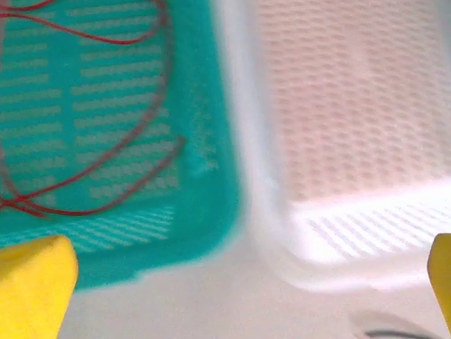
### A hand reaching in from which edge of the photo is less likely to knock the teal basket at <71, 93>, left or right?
Right

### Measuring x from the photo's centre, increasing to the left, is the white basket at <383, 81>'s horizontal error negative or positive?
Negative

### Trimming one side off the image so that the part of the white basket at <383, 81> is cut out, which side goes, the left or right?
Right

